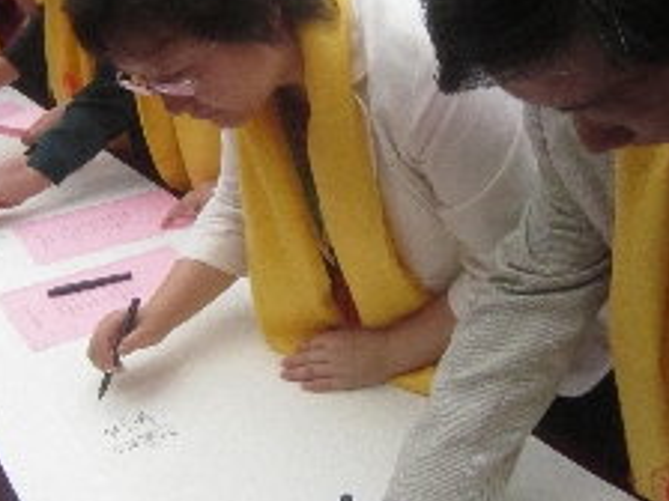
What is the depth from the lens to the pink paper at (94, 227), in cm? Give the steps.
Edge pixels: (20, 239), (174, 201)
True size across the view ≈ 23.2 cm
Size in pixels = sqrt((174 - 20)^2 + (239 - 201)^2) = 159 px
Focal length ≈ 1020 px
Depth = focal length * true size / size in pixels = 1020 * 23.2 / 159 = 148.8 cm
